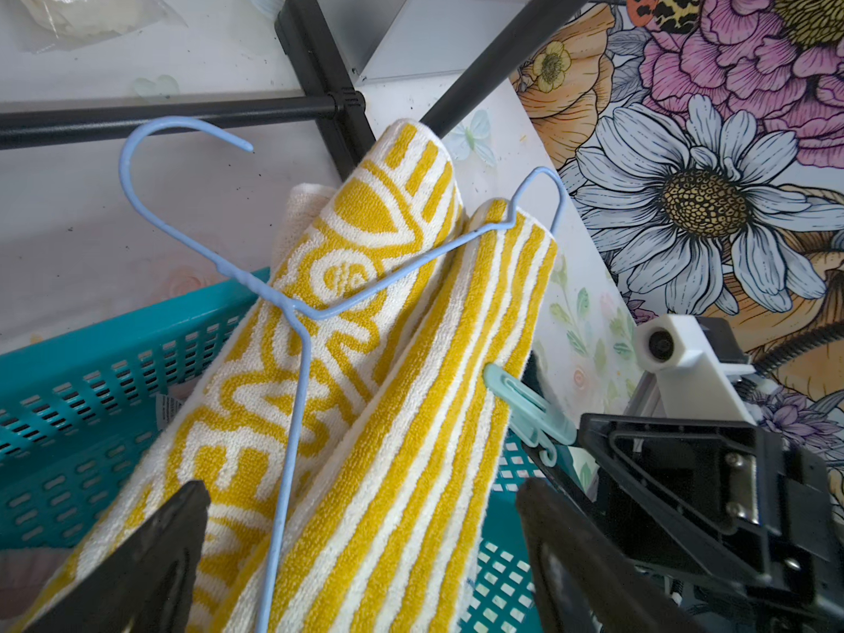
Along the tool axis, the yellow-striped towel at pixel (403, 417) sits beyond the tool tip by 55 millimetres.
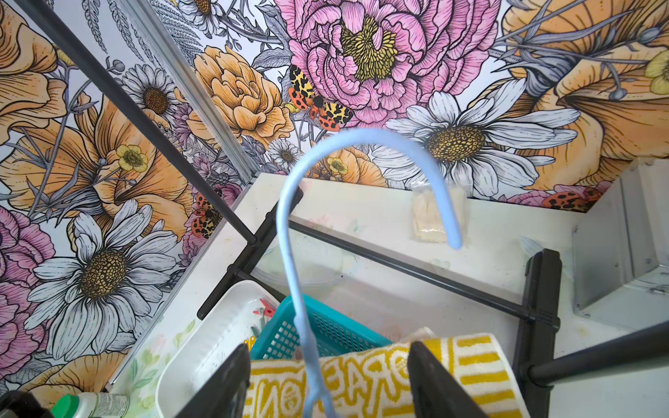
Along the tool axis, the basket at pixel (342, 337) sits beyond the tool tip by 200 millimetres.
